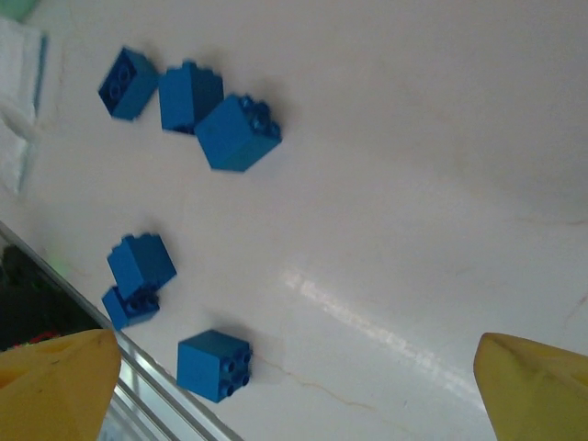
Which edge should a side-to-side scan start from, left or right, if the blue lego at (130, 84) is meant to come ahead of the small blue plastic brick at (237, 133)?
Left
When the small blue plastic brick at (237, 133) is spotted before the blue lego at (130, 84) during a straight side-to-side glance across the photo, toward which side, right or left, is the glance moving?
Left
